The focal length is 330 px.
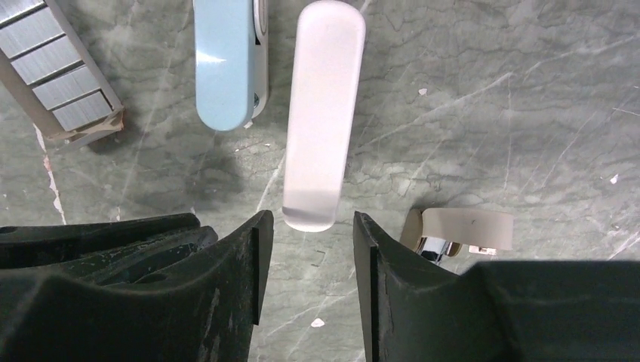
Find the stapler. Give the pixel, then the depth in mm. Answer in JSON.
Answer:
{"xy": [320, 113], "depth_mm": 141}

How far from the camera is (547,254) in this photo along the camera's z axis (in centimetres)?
22.2

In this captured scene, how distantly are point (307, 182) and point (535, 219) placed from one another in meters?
0.157

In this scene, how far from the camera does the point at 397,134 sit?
0.609ft

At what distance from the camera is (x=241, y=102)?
137 mm

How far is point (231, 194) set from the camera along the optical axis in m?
0.201

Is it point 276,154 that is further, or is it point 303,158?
point 276,154

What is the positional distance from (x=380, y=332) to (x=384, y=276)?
0.015 m

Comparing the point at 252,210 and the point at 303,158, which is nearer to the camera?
the point at 303,158

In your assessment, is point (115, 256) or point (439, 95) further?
point (439, 95)

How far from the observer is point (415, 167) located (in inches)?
7.64

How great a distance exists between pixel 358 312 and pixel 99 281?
180 millimetres

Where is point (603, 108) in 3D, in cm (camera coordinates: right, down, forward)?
(15.4, -3.9, 17.9)

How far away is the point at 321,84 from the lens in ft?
0.447

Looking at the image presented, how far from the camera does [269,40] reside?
0.165m

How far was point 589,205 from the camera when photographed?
20.6cm

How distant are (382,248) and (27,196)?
0.228m

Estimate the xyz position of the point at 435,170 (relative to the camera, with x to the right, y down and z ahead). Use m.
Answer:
(0.065, -0.005, 0.195)
